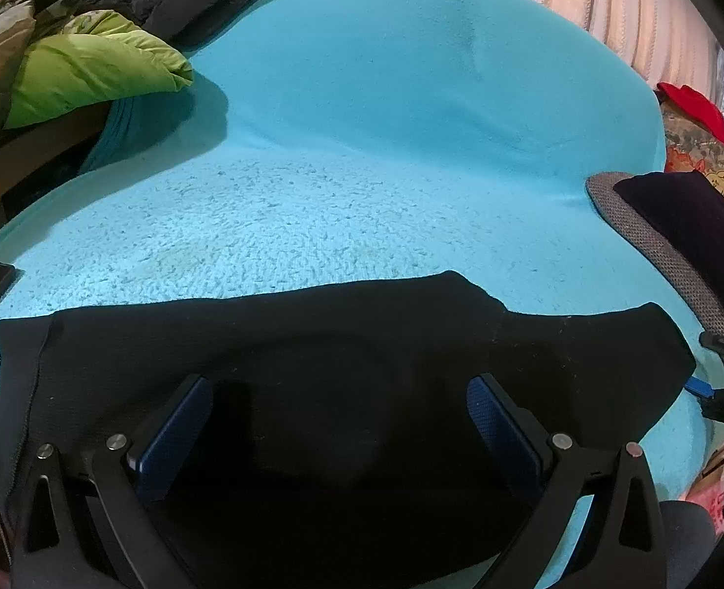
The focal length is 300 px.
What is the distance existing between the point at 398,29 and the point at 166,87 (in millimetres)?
418

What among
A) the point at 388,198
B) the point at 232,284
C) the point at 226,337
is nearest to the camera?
the point at 226,337

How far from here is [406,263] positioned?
0.803 feet

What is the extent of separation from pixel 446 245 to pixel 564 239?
24.6cm

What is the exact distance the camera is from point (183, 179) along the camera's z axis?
320mm

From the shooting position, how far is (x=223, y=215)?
0.260m

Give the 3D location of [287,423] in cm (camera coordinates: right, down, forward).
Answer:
(-2.9, 5.1, 11.1)

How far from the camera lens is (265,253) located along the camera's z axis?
223 millimetres

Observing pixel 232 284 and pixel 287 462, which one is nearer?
pixel 287 462

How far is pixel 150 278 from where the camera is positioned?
178mm

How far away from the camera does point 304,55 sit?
407 mm

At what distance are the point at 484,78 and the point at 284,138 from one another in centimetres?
41.2

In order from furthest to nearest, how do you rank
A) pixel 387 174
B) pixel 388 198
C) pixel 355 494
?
pixel 387 174 → pixel 388 198 → pixel 355 494

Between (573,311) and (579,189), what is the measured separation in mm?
545

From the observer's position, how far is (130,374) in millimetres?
105

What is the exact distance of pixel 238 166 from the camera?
0.373 metres

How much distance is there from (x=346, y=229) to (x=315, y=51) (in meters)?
0.397

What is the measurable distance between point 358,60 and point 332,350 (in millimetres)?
523

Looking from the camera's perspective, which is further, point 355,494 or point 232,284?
point 232,284

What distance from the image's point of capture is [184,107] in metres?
0.421

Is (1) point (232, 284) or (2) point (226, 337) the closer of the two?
(2) point (226, 337)

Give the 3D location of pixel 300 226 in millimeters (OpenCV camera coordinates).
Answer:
(-54, -61, 263)

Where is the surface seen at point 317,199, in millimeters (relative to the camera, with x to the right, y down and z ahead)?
(-47, -102, 313)
